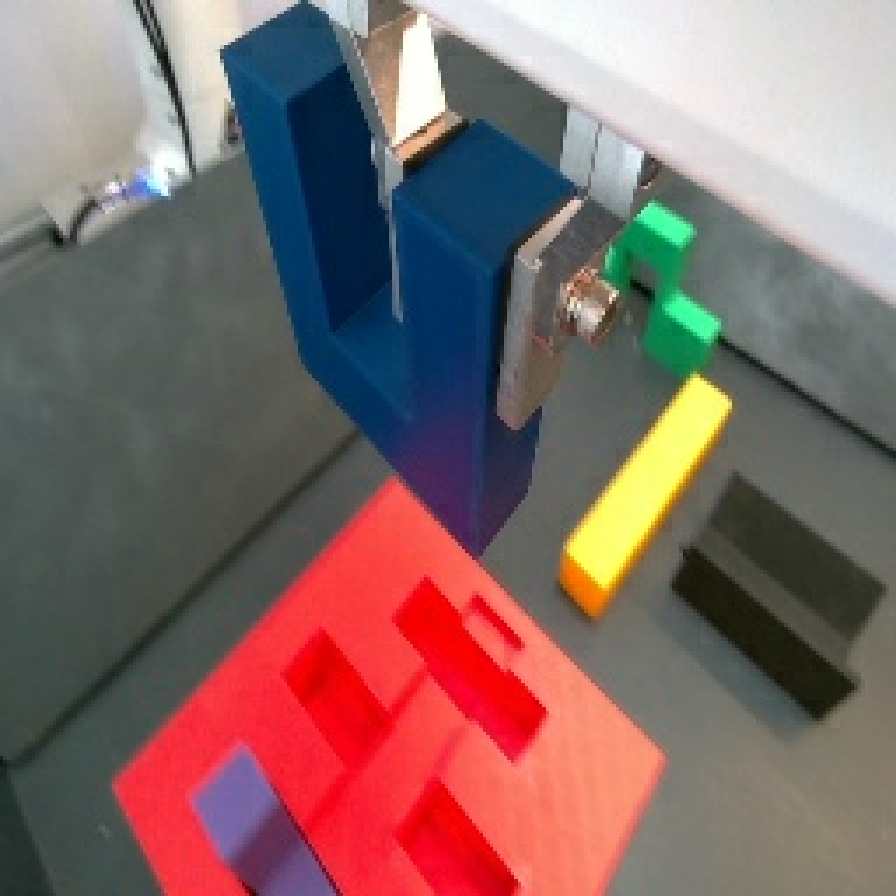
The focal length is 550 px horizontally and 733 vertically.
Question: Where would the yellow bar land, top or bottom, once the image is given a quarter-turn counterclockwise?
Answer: top

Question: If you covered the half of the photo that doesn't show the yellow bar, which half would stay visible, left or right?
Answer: right

